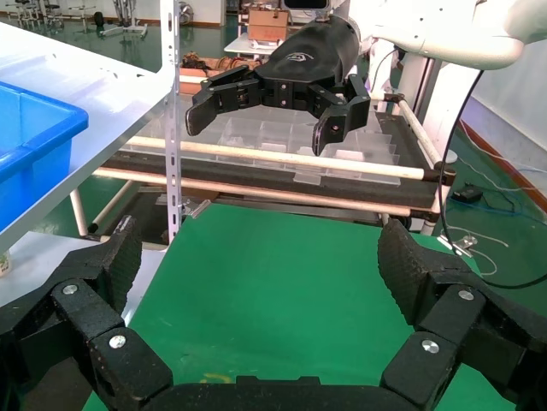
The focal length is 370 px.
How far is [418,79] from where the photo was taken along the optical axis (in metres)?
1.932

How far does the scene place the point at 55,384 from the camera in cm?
50.2

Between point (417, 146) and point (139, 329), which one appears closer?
point (139, 329)

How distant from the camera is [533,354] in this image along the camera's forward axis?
102 mm

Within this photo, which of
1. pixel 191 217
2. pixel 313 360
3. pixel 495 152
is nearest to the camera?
pixel 313 360

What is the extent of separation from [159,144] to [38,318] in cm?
92.8

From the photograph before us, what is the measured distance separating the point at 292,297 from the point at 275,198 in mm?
419

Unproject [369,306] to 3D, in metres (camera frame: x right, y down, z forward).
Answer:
(0.155, 0.164, 0.617)

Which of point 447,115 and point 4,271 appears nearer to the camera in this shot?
point 4,271

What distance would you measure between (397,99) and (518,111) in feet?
6.384

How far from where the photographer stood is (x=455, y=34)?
1.737 ft

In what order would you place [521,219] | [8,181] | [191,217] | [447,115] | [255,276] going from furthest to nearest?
[521,219] > [447,115] > [191,217] > [255,276] > [8,181]

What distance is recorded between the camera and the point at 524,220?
239.8cm

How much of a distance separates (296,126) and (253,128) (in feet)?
0.468

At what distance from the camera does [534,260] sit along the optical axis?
6.846 feet

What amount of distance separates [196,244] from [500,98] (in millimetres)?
3248

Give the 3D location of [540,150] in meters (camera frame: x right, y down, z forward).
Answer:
(1.776, -0.367, 2.633)

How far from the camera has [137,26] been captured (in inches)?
212.04

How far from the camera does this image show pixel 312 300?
614 mm

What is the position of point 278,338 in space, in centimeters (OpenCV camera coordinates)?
(0.6, 19.4, 54.2)

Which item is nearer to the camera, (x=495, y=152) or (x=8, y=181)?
(x=8, y=181)

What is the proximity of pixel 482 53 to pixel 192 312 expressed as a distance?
1.834ft

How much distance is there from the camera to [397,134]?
4.187ft
